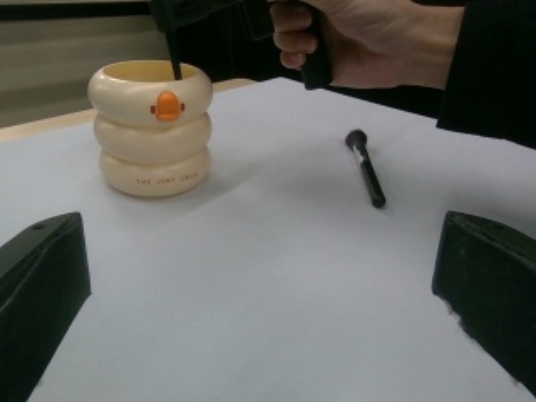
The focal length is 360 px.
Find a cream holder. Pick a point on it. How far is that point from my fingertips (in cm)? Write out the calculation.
Where the fingertips would meet: pixel (256, 222), depth ~ 11.2 cm
Cream holder: pixel (153, 121), depth ~ 27.2 cm
Ahead = object depth - fingertip depth = 27.2 - 11.2 = 16.0 cm
Right of the fingertips ~ -6.2 cm
Down from the fingertips ~ -6.6 cm
Total distance = sqrt(ahead**2 + right**2 + down**2) = sqrt(16.0**2 + (-6.2)**2 + (-6.6)**2) = 18.4 cm
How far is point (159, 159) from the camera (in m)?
0.29
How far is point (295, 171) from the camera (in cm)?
37.1
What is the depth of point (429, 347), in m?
0.20
